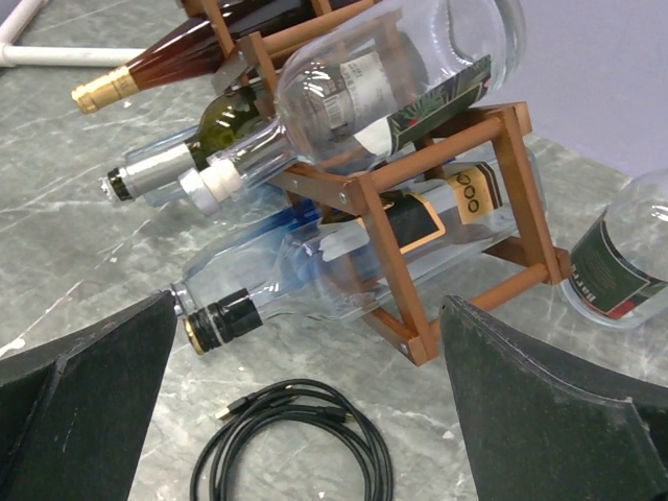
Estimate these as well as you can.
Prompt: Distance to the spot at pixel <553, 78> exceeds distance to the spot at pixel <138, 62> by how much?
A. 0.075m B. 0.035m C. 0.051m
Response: A

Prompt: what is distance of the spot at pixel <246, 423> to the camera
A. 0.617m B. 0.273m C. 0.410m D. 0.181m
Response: C

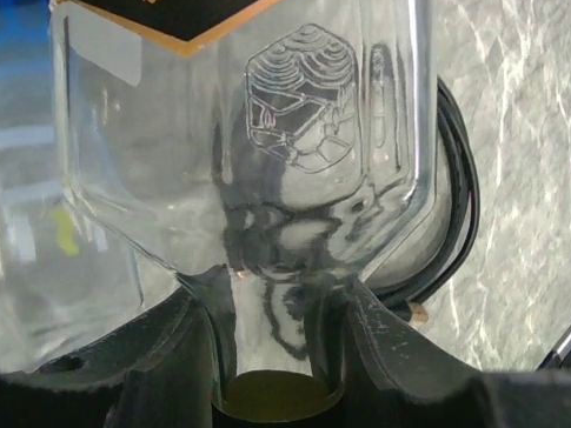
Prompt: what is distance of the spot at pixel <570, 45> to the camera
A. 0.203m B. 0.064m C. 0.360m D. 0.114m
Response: C

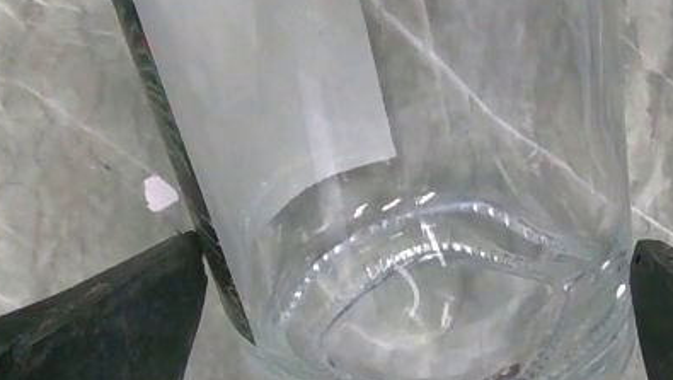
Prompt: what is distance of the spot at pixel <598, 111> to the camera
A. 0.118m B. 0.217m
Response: B

